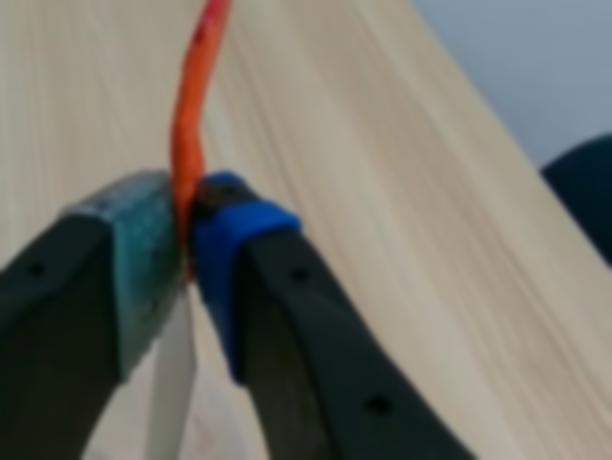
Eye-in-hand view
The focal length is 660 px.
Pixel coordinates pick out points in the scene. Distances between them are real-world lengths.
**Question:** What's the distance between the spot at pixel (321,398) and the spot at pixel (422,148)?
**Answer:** It comes to 16.9 inches.

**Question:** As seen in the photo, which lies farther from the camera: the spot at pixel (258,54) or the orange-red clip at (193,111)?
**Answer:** Probably the spot at pixel (258,54).

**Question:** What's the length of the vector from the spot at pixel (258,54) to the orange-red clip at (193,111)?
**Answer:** I get 15.4 inches.

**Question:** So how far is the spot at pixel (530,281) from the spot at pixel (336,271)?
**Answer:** Somewhere around 5.3 inches.

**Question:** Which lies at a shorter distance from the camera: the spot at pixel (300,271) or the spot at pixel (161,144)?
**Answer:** the spot at pixel (300,271)

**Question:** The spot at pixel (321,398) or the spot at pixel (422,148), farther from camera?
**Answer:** The spot at pixel (422,148), by depth.

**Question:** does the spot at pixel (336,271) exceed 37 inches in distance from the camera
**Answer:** no

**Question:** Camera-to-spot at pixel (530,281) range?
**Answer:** Estimated at 17.0 inches.

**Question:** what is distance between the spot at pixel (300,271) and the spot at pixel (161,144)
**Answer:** Somewhere around 12.7 inches.

